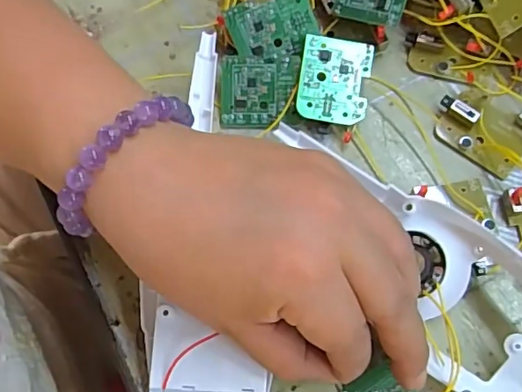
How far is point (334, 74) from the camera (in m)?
0.247
